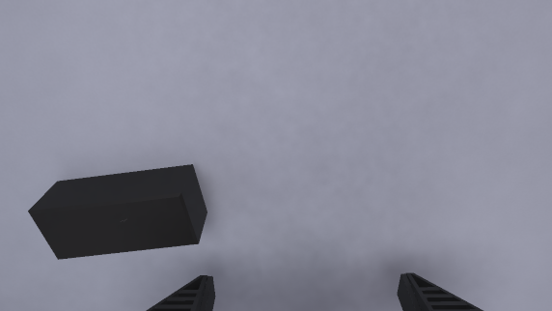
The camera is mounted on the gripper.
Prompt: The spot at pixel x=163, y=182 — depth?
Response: Around 5.3 in.

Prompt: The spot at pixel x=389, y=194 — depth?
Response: Around 5.9 in.

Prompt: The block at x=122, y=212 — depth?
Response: Around 5.1 in.

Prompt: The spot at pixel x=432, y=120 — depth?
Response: Around 5.3 in.

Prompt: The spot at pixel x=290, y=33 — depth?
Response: Around 4.7 in.

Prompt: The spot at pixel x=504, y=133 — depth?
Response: Around 5.4 in.

